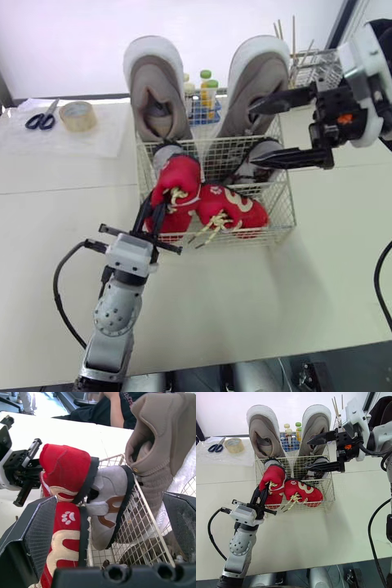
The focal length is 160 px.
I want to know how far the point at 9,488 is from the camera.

0.258m

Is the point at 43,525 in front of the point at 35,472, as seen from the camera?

yes

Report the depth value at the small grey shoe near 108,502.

0.233m

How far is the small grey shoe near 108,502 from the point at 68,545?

0.087m

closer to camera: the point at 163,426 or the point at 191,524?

the point at 191,524

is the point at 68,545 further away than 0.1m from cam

yes

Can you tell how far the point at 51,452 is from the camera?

0.174m

